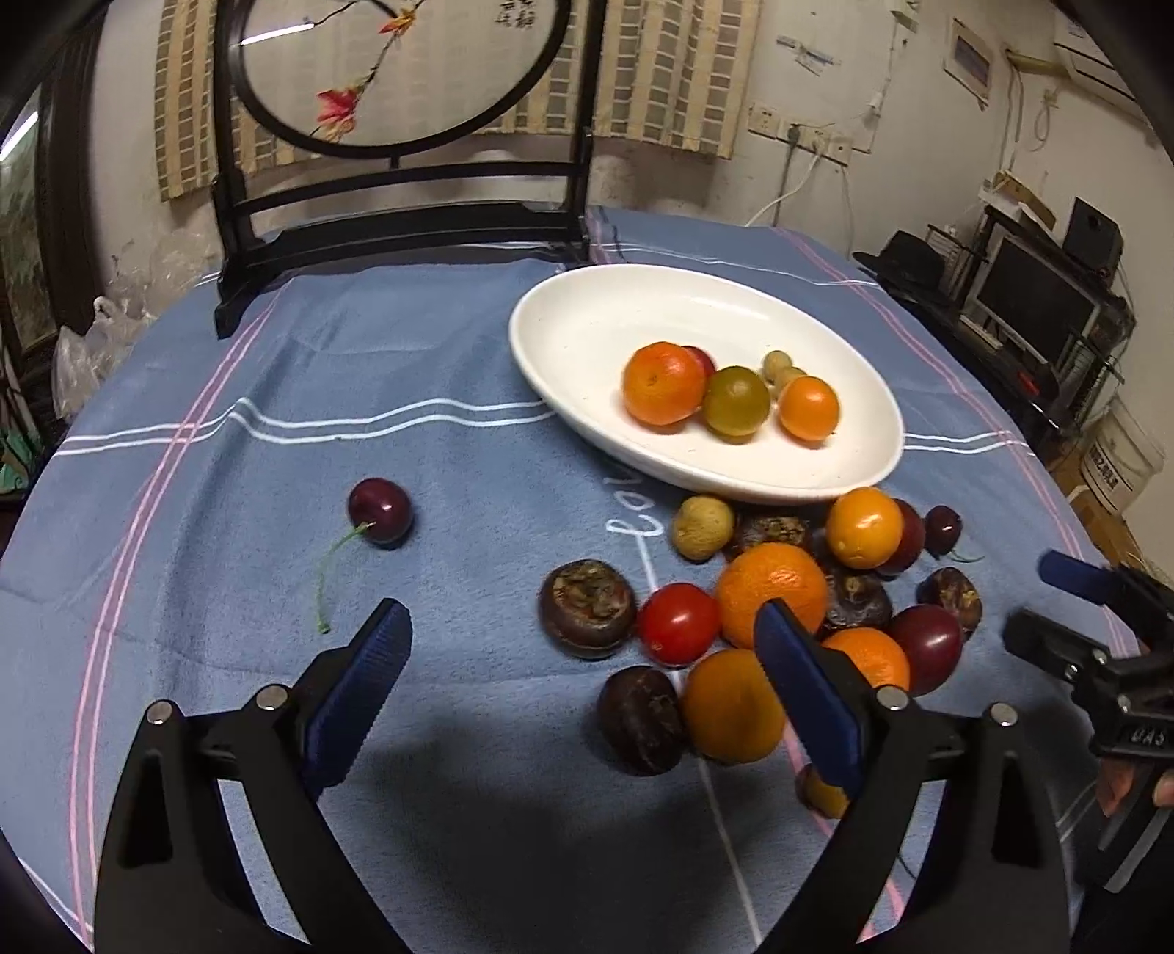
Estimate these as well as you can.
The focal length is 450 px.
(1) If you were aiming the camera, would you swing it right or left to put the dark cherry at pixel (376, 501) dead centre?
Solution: left
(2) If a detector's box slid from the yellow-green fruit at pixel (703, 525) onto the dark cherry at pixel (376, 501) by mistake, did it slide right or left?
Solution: left
